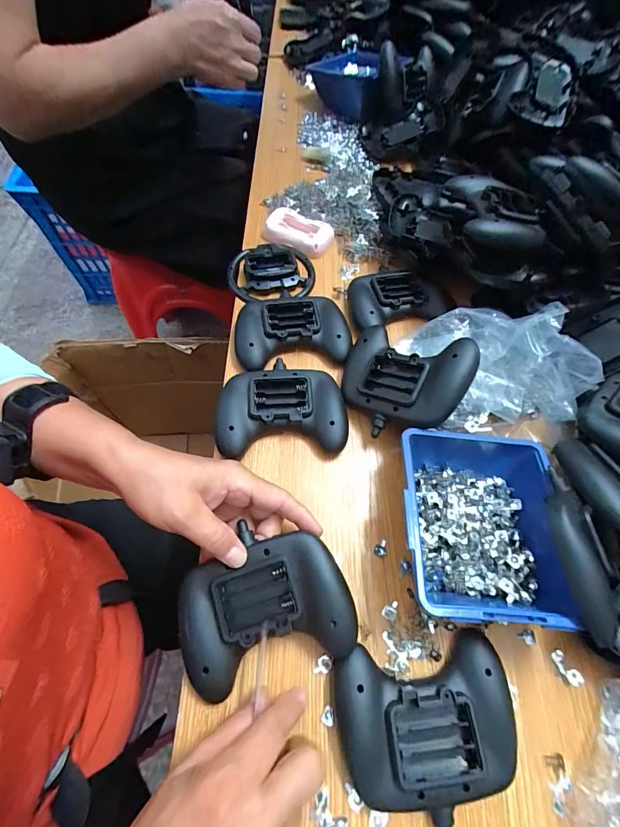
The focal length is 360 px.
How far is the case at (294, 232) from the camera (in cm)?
46.2
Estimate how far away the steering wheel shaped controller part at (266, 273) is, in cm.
42.3
